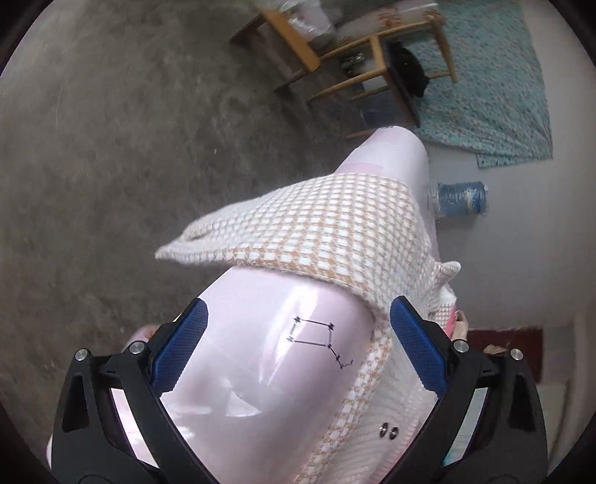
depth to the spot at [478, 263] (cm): 172.8
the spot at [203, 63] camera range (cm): 53.9
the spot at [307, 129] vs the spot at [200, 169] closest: spot at [200, 169]
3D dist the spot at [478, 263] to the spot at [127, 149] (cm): 258.4
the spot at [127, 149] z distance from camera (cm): 41.3
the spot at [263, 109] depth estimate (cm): 74.2
